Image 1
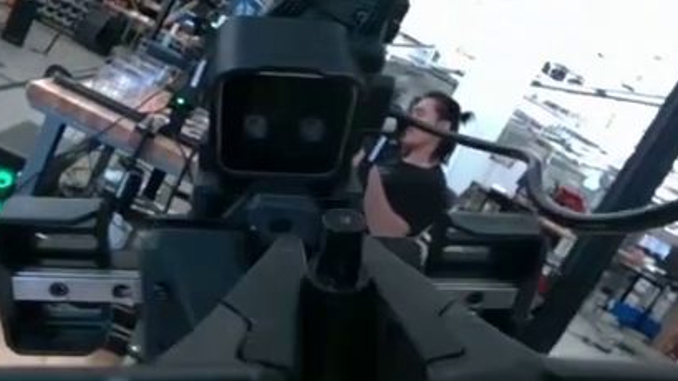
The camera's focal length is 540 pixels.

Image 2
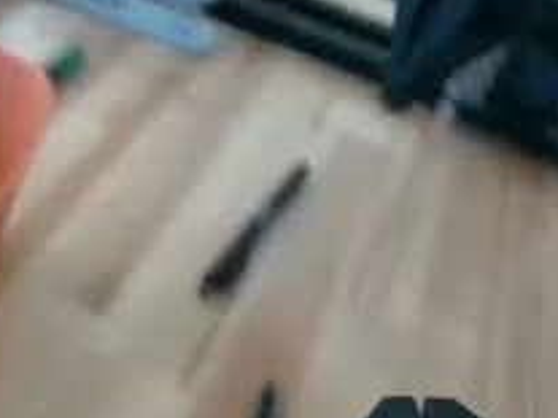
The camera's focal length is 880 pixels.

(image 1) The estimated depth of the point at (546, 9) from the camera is 465 centimeters.
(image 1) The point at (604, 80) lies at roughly 475 centimeters from the camera.
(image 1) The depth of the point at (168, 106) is 172 centimeters.
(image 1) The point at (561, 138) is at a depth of 486 centimeters.
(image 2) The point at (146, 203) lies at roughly 46 centimeters from the camera.
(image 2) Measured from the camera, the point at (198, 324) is 40 centimeters away.
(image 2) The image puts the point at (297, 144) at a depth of 56 centimeters.
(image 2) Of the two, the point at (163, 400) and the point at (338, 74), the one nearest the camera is the point at (163, 400).
